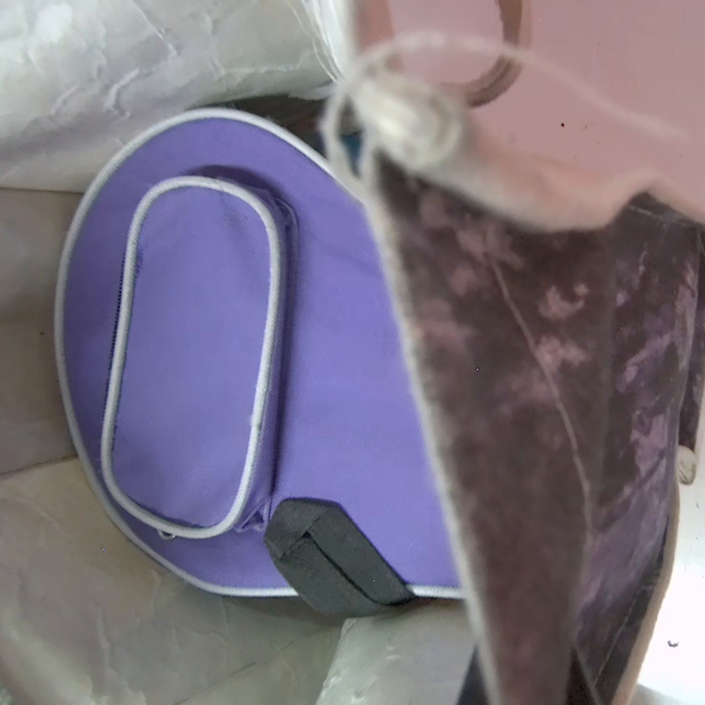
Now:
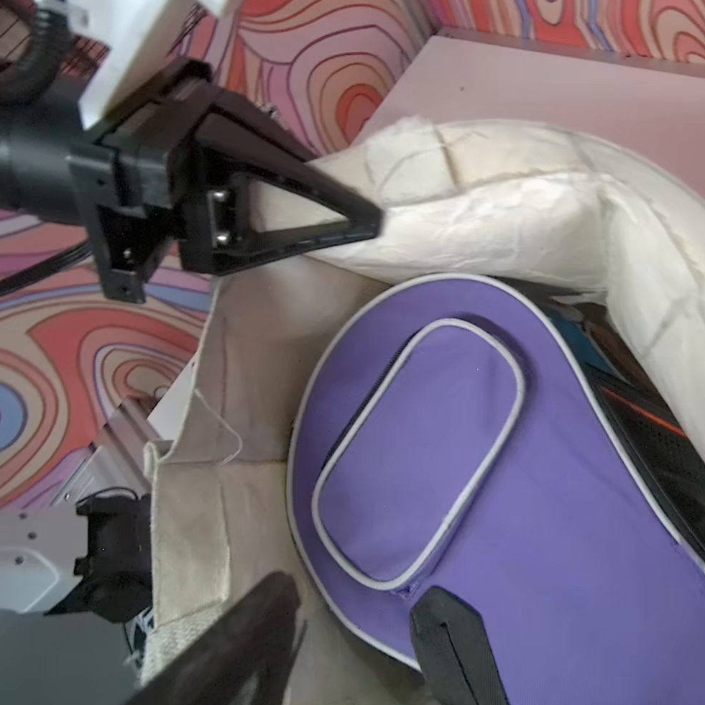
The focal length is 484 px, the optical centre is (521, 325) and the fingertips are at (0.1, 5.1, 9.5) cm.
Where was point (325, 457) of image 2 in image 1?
[101, 425]
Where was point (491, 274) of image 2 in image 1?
[197, 103]
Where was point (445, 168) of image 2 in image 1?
out of view
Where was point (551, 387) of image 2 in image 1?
[312, 207]
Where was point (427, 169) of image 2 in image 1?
out of view
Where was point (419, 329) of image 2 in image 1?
[132, 219]
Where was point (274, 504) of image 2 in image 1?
[69, 506]
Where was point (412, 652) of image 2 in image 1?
[283, 581]
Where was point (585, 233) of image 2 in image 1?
out of view
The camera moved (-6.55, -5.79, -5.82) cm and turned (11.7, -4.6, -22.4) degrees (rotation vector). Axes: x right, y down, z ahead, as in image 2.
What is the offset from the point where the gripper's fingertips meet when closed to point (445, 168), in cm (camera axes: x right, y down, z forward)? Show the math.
Match in image 1: out of view, so can't triangulate
Depth by eye ≈ 23.0 cm
Right of the camera ≈ -3.6 cm
Down from the camera ≈ -7.0 cm
From the fingertips = (right, down, depth) − fingertips = (-3.6, -7.0, 23.0) − (0.1, 5.1, 9.5) = (-3.7, -12.1, 13.5) cm
Between the fingers? no
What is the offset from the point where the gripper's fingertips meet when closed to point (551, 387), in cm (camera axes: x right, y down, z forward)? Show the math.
Match in image 1: (312, 207)
Lens distortion: small
With the camera's turn undone = (312, 207) rotated by (-11.7, 4.6, 22.4) degrees = (401, 249)
Shift in x = 401 − 551 = -150 px
Pixels from centre = 401 − 521 = -120 px
Depth = (focal length × move right − pixels from centre × move ahead) / shift = (484 × (-6.55) − (-120) × (-5.82)) / (-150) = (-3170.2 − 698.4) / (-150) = -3868.6 / (-150) = 25.8 cm
Right of the camera ≈ 1.6 cm
Down from the camera ≈ 3.1 cm
From the fingertips = (right, down, depth) − fingertips = (1.6, 3.1, 25.8) − (0.1, 5.1, 9.5) = (1.5, -2.0, 16.3) cm
Between the fingers? no
